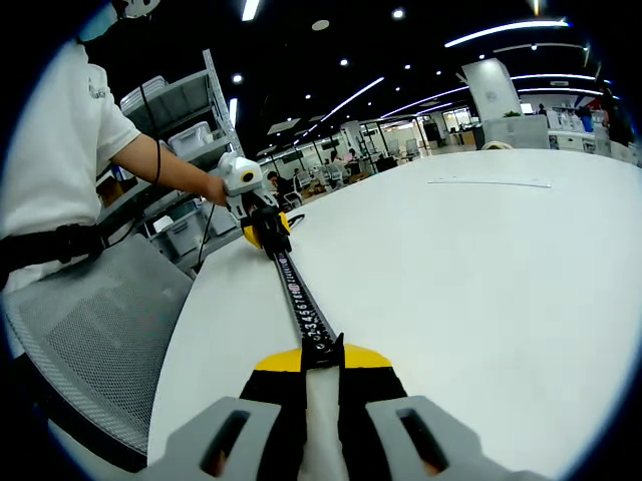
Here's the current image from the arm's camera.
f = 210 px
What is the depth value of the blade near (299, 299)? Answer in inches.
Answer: 7.1
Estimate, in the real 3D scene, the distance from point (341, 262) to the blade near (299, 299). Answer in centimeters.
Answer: 8.6
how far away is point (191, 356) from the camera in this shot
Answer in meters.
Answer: 0.169
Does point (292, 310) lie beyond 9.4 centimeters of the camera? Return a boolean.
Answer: True
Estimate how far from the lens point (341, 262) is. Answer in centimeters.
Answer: 25.1
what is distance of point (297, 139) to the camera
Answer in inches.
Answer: 209.0
